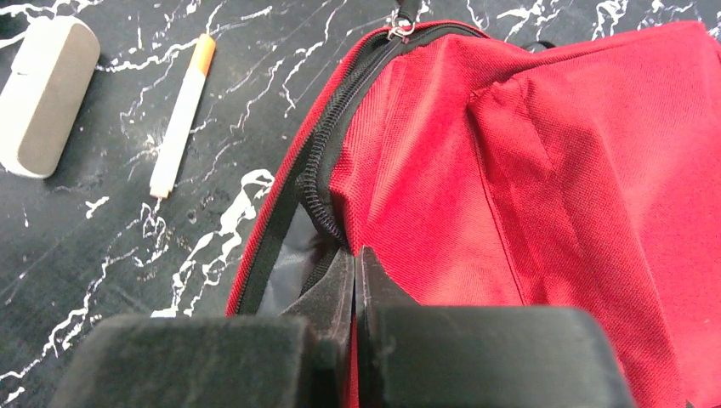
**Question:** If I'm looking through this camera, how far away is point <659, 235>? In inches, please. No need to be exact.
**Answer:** Its depth is about 8 inches.

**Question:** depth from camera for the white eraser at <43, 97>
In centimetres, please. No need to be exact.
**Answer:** Looks like 21 centimetres.

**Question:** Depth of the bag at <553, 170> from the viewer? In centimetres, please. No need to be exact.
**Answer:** Its depth is about 20 centimetres.

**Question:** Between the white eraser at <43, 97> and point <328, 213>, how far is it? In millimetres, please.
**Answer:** Roughly 201 millimetres.

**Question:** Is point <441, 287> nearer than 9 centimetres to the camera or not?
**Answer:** no

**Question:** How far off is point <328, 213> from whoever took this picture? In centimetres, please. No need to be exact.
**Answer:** 14 centimetres, roughly.

